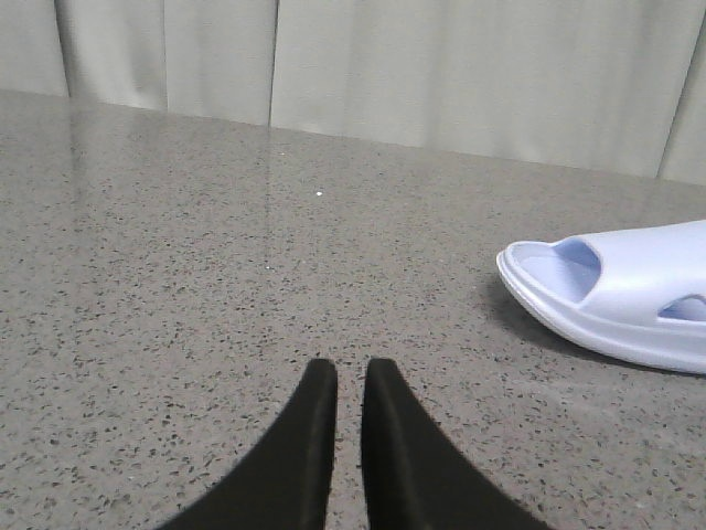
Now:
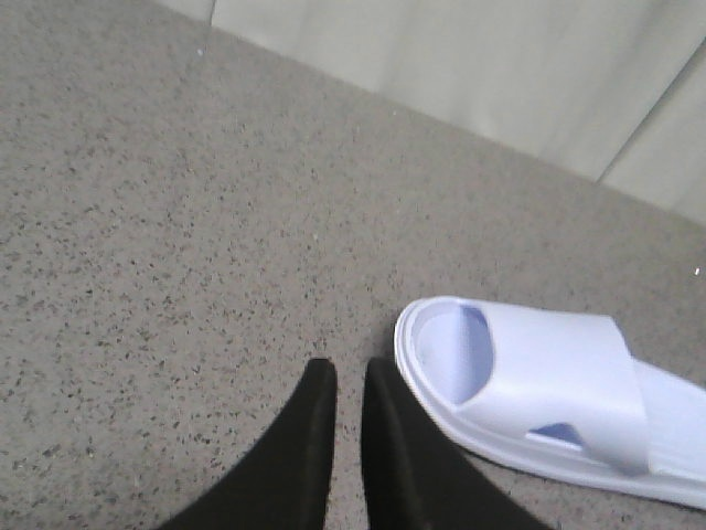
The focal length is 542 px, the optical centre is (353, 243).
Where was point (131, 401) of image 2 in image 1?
[274, 343]
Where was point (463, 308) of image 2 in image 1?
[556, 250]
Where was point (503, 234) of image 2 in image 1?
[577, 218]
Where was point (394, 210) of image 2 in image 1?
[466, 212]
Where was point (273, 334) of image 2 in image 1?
[384, 294]
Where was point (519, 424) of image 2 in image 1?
[646, 305]
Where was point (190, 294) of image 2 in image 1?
[303, 275]
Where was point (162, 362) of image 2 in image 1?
[294, 317]
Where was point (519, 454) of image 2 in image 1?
[658, 344]
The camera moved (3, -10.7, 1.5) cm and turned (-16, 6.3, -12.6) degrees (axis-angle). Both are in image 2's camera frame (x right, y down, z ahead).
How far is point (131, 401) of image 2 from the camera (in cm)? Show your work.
Same point in image 1: (274, 343)
Lens distortion: small
Corrected for the turn = (274, 343) rotated by (16, -6.3, 12.6) degrees = (209, 165)
Shift in y = 165 - 401 = -236 px
Pixels from centre = 165 - 243 = -78 px
Depth = (focal length * move down - pixels from centre * move ahead) / shift = (542 * (-10.7) - (-78) * 1.5) / (-236) = (-5799.4 - (-117)) / (-236) = -5682.4 / (-236) = 24.1 cm
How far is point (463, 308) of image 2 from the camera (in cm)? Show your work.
Same point in image 1: (556, 250)
Lens distortion: small
Corrected for the turn = (556, 250) rotated by (16, -6.3, 12.6) degrees = (505, 137)
Shift in y = 137 - 308 = -171 px
Pixels from centre = 137 - 243 = -106 px
Depth = (focal length * move down - pixels from centre * move ahead) / shift = (542 * (-10.7) - (-106) * 1.5) / (-171) = (-5799.4 - (-159)) / (-171) = -5640.4 / (-171) = 33.0 cm
